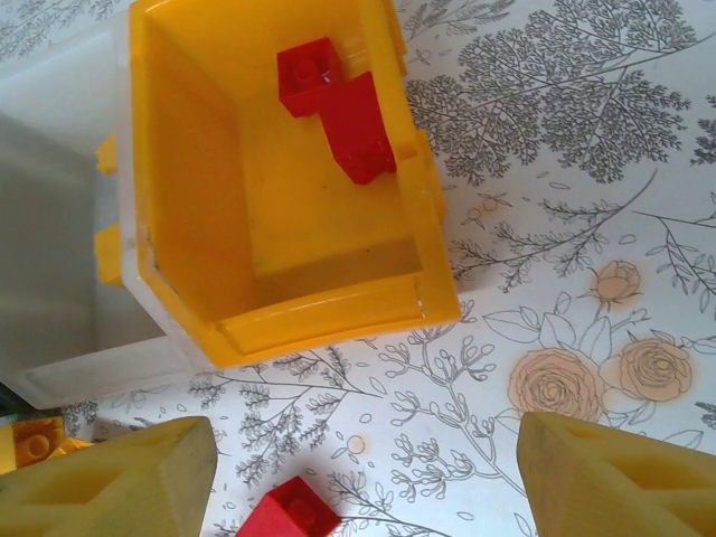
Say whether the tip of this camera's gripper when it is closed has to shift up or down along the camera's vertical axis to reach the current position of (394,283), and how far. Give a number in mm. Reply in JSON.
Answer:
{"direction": "up", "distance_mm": 29}

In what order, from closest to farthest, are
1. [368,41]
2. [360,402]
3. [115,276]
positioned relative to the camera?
[368,41], [360,402], [115,276]

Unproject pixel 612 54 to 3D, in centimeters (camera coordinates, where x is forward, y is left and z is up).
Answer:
(21.5, -12.5, 10.6)

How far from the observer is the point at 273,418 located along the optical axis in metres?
0.233

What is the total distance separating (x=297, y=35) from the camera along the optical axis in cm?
23.8

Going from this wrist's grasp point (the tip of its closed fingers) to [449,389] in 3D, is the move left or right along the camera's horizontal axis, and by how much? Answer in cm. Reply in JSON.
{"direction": "right", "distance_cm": 4.1}

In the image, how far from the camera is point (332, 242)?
0.237 meters

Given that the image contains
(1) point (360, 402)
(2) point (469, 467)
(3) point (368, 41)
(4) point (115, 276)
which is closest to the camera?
(3) point (368, 41)

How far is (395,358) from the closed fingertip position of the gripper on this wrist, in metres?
0.127

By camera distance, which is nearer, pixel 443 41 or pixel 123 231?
pixel 123 231

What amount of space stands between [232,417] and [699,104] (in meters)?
0.279

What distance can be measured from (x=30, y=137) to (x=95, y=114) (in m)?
0.042

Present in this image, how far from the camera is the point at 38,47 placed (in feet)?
1.182

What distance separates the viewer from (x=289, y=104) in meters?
0.244

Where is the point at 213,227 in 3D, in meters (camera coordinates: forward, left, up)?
(0.215, 0.073, 0.020)

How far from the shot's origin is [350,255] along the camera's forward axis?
0.233 m

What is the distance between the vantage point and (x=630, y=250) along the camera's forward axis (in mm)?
195

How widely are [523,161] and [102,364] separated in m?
0.238

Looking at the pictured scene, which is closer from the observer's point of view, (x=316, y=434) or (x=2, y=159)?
(x=316, y=434)

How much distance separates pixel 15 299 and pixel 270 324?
0.151 m

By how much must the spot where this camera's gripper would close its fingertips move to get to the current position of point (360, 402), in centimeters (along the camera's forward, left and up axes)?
(12.7, 0.1, -3.2)

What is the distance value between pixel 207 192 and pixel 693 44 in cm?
24.3

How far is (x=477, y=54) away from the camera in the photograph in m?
0.237

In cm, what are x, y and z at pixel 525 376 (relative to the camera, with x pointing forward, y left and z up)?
(19.9, -7.5, -4.9)

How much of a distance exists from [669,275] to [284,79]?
21.4 cm

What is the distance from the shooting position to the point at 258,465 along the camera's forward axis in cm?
23.0

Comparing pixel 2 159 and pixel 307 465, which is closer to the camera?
pixel 307 465
